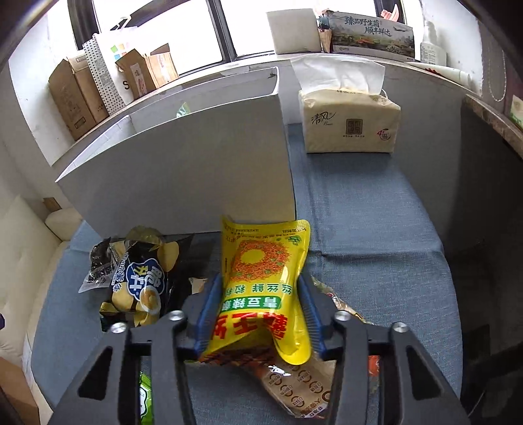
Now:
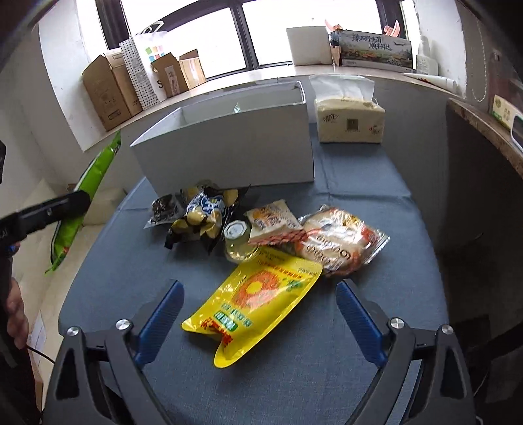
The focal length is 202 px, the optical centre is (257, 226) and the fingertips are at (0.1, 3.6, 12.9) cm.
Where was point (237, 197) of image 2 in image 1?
[179, 255]
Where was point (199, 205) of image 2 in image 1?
[124, 281]
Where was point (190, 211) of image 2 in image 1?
[114, 290]
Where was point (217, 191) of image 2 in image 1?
[150, 249]
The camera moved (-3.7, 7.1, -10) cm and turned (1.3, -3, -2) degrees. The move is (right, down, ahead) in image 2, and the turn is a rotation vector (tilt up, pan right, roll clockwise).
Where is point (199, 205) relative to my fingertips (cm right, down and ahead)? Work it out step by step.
Same point in image 1: (124, 281)
Lens distortion: too large to triangulate
Depth ≈ 23.7 cm
Right of the camera ≈ -7.1 cm
Down from the camera ≈ -2.5 cm
Offset = (right, down, depth) − fingertips = (-7.1, -2.5, 23.7) − (0.1, 3.6, 12.9) = (-7.2, -6.1, 10.8) cm
If I closed now, would that point be between the fingertips? no
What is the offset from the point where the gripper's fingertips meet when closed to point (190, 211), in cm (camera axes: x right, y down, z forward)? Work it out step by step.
Same point in image 1: (114, 290)
Lens distortion: too large to triangulate
Depth ≈ 23.3 cm
Right of the camera ≈ -8.1 cm
Down from the camera ≈ -1.9 cm
Offset = (right, down, depth) − fingertips = (-8.1, -1.9, 23.3) − (0.1, 3.6, 12.9) = (-8.2, -5.5, 10.4) cm
If I closed now, would that point be between the fingertips? no
